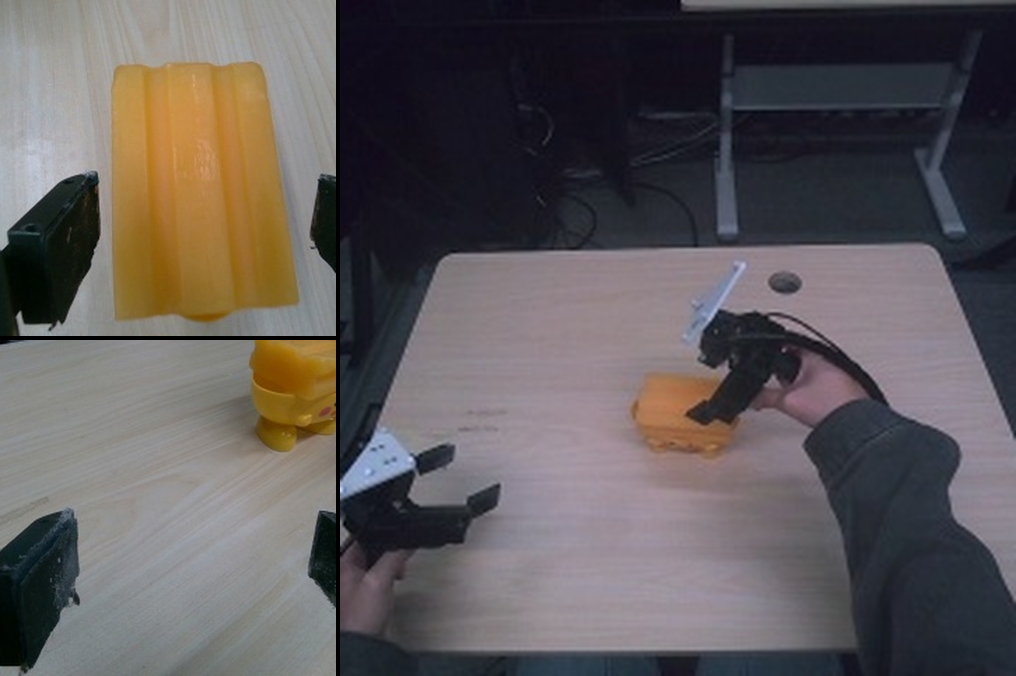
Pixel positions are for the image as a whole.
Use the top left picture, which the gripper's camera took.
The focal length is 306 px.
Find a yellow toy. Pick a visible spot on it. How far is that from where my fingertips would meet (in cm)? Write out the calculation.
Where the fingertips would meet: pixel (200, 185), depth ~ 11.2 cm
Yellow toy: pixel (197, 189), depth ~ 12.4 cm
Ahead = object depth - fingertip depth = 12.4 - 11.2 = 1.2 cm
Right of the fingertips ~ 0.0 cm
Down from the fingertips ~ 0.2 cm
Straight-line distance = sqrt(ahead**2 + right**2 + down**2) = sqrt(1.2**2 + 0.0**2 + 0.2**2) = 1.2 cm
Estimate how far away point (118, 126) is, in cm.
13.0
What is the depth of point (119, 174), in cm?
12.5
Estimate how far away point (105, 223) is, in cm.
20.4
